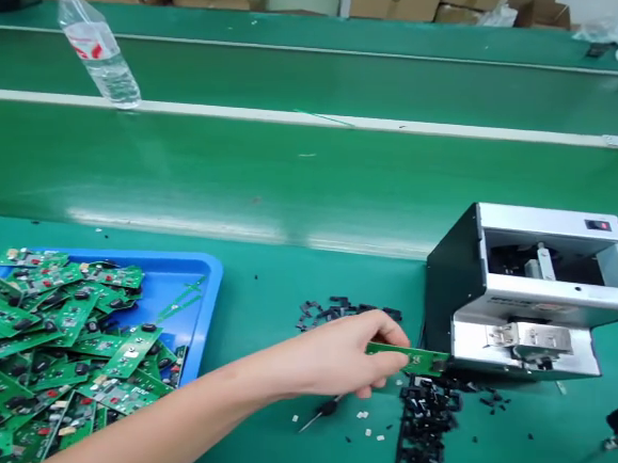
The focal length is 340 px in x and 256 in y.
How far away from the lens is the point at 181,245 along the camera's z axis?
17.95 inches

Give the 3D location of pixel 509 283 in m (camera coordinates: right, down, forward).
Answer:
(0.158, 0.055, 0.261)

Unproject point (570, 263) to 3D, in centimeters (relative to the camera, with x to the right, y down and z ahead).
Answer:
(25.6, 4.3, 32.9)

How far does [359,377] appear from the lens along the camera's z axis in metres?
0.199

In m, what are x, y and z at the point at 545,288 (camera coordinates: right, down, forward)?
(0.185, 0.060, 0.258)

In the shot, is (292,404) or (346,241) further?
(346,241)

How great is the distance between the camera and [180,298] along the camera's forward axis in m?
0.391

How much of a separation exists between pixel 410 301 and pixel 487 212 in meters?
0.166

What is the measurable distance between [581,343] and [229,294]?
14.48 inches

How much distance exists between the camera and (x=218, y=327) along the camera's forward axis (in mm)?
367

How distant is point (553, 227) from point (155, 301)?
0.427 metres

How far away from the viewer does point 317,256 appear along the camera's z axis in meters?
0.449

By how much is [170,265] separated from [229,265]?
7.6 cm

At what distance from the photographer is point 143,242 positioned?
1.506 ft

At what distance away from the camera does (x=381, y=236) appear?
1.597 feet

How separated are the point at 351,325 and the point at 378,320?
0.040 m

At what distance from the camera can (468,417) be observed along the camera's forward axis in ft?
0.979

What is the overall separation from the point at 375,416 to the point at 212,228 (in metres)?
0.375

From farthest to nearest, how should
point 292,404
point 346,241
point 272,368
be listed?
point 346,241, point 292,404, point 272,368

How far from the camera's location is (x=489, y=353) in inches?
10.97

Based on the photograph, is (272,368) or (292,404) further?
(292,404)

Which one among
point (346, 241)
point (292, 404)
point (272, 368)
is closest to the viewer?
point (272, 368)
